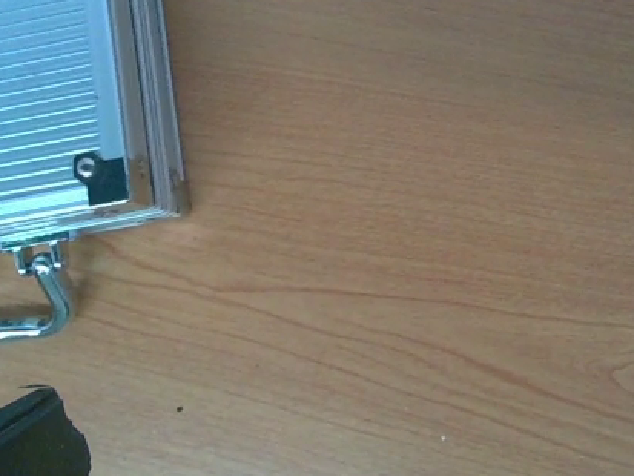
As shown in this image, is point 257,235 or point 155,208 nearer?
point 155,208

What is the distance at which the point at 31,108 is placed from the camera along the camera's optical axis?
21.0 cm

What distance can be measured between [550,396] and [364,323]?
83 millimetres

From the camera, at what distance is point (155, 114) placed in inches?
9.24

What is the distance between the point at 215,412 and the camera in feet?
0.848

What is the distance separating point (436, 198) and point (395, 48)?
6.9 centimetres

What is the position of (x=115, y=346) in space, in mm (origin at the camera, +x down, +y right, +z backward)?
(46, -86, -265)

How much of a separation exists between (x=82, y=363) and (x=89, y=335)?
0.040ft

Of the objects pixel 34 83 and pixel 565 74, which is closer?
pixel 34 83

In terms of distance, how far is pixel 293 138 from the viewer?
0.263 m

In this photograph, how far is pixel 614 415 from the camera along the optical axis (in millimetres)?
243

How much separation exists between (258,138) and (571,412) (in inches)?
6.91

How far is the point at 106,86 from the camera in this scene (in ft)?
0.681

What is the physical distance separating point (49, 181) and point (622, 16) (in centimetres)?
24.1

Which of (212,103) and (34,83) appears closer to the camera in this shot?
(34,83)

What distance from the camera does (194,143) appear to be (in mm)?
267

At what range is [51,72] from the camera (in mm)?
210

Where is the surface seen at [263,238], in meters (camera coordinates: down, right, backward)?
(0.000, -0.023, -0.261)

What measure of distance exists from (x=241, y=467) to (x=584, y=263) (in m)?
0.167

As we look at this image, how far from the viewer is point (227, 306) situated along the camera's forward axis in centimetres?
26.1

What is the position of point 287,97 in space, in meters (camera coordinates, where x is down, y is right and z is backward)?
(-0.062, -0.013, -0.264)
